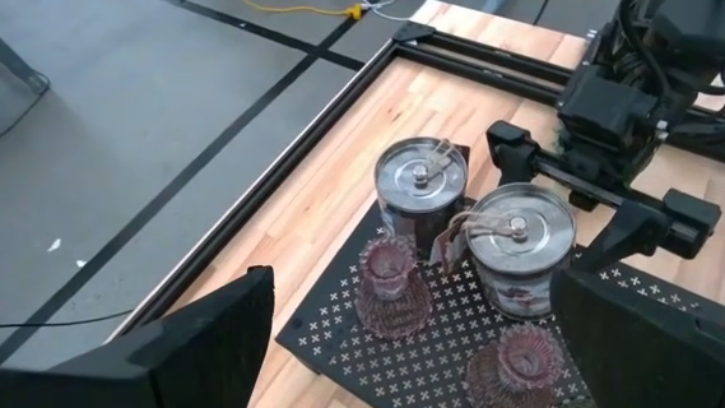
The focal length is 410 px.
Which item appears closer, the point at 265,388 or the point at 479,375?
the point at 479,375

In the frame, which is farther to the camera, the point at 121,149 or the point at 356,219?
the point at 121,149

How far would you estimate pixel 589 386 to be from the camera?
0.290 feet

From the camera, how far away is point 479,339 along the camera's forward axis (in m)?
0.34

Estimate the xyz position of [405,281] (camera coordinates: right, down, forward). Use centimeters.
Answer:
(3.3, 5.9, 31.2)

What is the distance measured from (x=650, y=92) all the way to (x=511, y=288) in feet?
0.58

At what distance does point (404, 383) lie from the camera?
32.9 cm

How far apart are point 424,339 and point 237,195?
1.53 meters

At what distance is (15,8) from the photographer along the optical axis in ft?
9.67

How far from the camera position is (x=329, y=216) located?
1.954ft

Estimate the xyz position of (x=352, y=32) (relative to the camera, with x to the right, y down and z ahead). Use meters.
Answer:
(-0.055, -0.951, 2.323)

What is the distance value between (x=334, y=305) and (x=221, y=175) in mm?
1594

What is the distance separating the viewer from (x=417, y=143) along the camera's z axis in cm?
35.0

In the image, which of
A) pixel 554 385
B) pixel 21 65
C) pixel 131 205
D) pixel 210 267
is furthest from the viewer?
pixel 21 65

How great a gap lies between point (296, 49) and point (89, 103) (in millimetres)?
1133

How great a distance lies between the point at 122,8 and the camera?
9.124ft

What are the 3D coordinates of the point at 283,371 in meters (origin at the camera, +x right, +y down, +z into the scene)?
(-0.093, 0.197, 0.482)

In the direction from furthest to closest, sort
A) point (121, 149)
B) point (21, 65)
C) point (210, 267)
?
1. point (21, 65)
2. point (121, 149)
3. point (210, 267)

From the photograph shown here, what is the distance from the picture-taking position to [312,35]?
2.36m

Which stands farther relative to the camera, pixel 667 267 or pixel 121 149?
pixel 121 149

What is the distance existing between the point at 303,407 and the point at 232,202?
4.567ft

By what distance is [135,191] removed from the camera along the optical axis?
1854 millimetres

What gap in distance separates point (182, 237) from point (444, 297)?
152.9 centimetres
